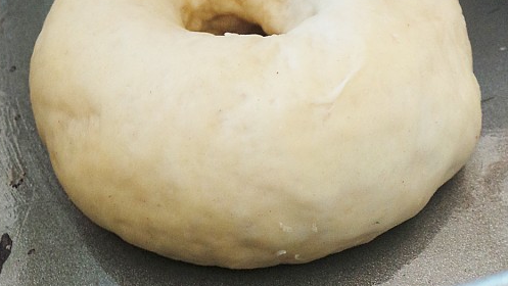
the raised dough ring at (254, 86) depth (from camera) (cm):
26.8
